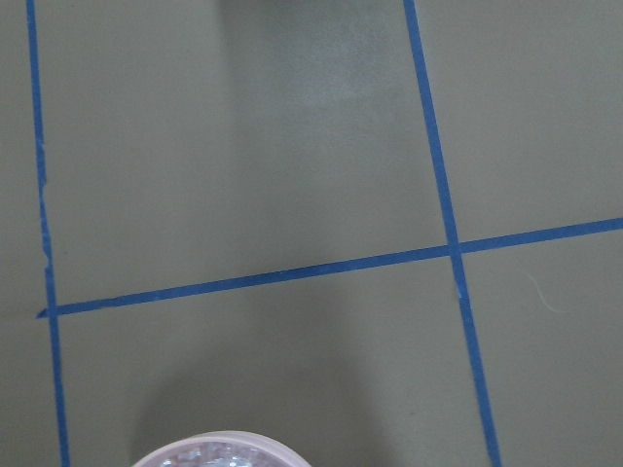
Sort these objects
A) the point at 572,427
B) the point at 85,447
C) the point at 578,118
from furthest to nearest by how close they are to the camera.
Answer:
the point at 85,447, the point at 578,118, the point at 572,427

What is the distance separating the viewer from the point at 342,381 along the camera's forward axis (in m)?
0.41

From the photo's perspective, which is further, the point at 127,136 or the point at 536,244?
the point at 127,136

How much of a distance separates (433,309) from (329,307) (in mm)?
95

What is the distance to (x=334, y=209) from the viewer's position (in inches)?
16.91

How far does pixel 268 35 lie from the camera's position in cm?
45.6

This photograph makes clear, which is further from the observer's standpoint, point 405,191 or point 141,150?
point 141,150

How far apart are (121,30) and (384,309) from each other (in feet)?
1.31

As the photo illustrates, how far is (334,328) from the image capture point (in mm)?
418

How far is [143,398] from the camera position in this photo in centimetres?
43.7

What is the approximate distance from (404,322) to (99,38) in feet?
1.42

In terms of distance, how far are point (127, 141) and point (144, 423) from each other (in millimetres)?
283

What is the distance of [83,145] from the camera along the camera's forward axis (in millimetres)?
473

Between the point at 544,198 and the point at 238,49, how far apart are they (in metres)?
0.33

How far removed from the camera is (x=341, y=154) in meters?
0.43

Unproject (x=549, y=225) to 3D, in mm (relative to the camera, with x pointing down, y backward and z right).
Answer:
(-6, -402, 212)

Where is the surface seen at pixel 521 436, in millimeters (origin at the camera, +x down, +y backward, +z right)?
(177, -388, 180)

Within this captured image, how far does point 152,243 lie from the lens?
0.45 meters

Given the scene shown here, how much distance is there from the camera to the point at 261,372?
1.389 feet

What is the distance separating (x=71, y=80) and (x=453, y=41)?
39.7cm

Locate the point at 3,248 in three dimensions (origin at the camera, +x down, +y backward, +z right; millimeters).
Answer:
(17, -474, -327)

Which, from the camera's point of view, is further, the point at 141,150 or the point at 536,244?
the point at 141,150

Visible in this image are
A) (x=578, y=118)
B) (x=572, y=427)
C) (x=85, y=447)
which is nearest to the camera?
(x=572, y=427)
